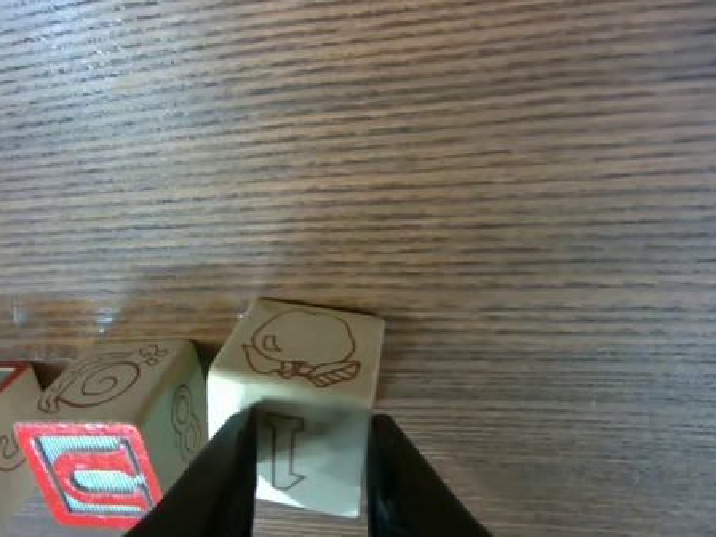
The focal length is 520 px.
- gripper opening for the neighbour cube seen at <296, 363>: 1.2 in
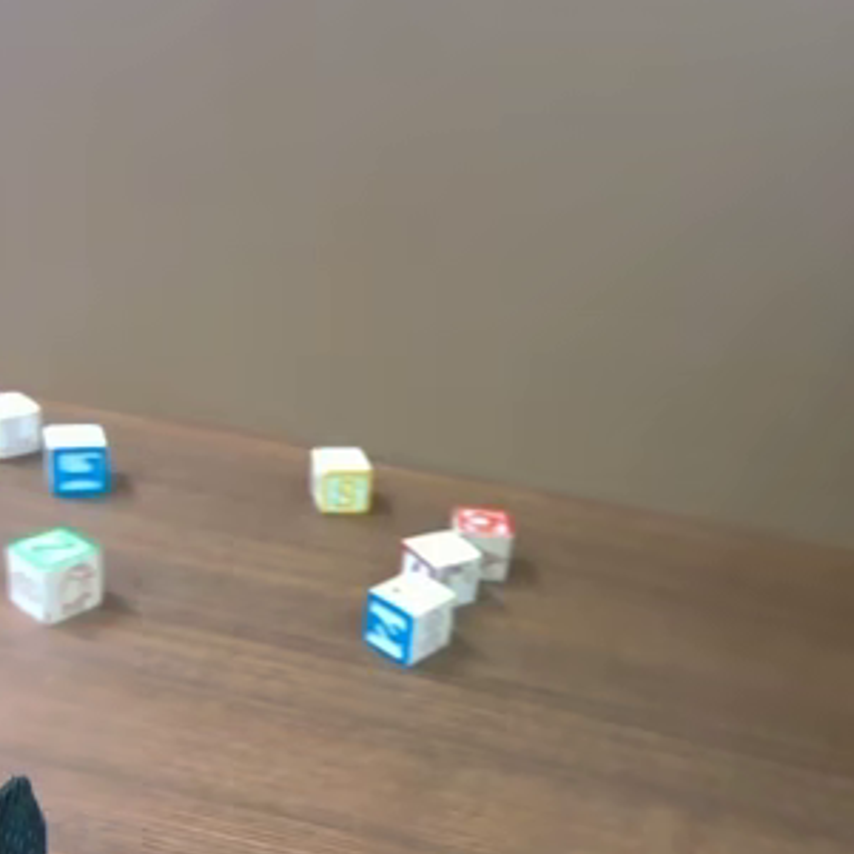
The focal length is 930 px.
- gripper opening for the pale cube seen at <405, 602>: 1.6 in
